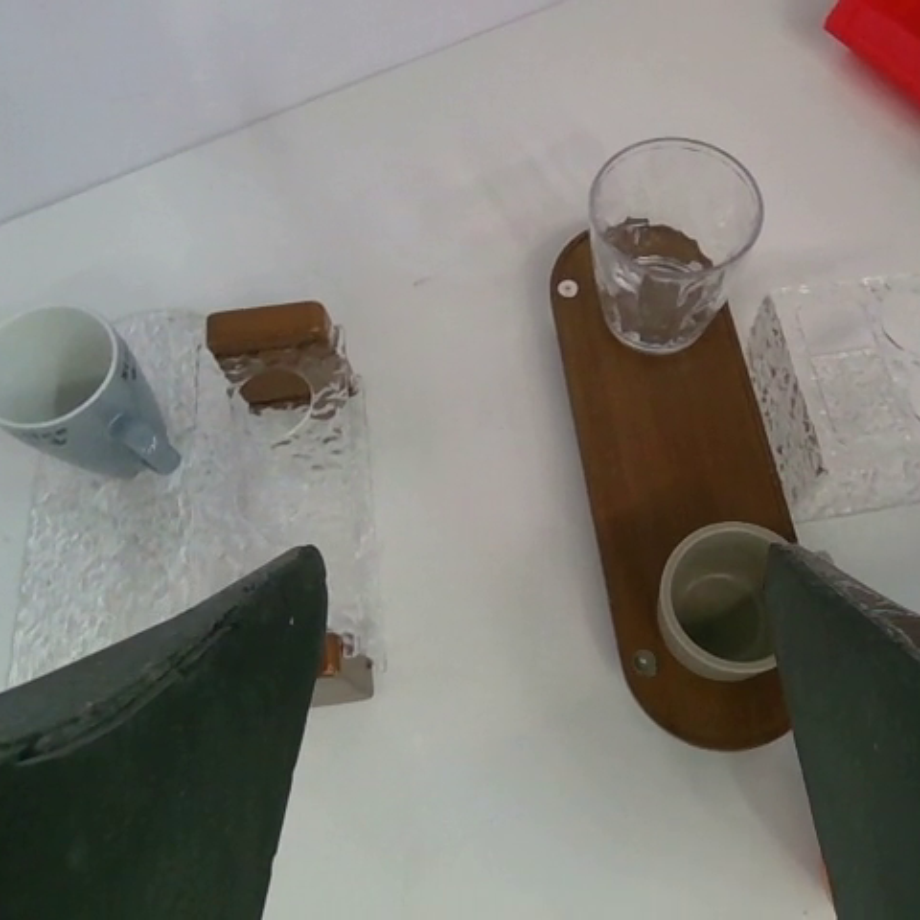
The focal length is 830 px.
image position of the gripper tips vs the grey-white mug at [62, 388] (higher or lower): lower
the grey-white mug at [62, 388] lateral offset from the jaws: left by 24.1cm
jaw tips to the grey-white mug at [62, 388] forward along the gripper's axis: 20.6cm
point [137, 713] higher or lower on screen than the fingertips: lower
